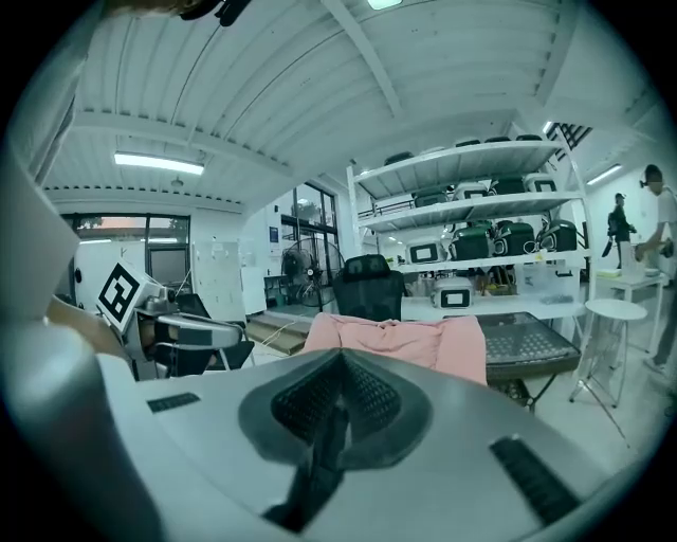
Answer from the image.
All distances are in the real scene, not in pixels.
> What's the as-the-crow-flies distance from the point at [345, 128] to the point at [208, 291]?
Around 3.57 m, point to point.
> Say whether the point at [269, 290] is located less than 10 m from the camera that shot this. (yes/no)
yes
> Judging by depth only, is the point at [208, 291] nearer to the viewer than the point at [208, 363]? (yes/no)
no
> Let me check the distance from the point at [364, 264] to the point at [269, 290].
About 3.51 m, straight-line.
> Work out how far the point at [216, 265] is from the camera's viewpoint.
It's roughly 2.72 m from the lens.
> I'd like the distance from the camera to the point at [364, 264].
Estimated at 1.20 m.
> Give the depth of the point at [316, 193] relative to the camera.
The point at [316, 193] sits about 6.38 m away.
